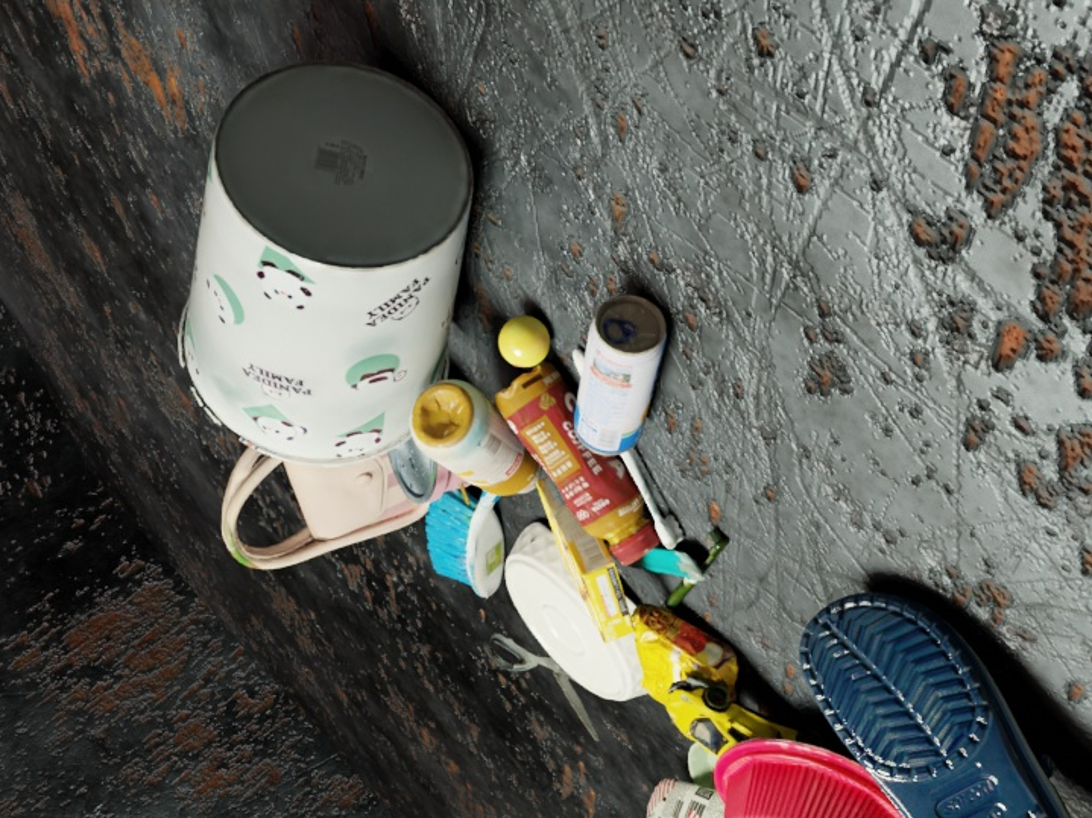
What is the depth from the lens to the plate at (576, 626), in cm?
136.9
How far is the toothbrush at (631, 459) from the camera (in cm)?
110.1
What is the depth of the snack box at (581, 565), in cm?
121.5
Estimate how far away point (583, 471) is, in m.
1.10
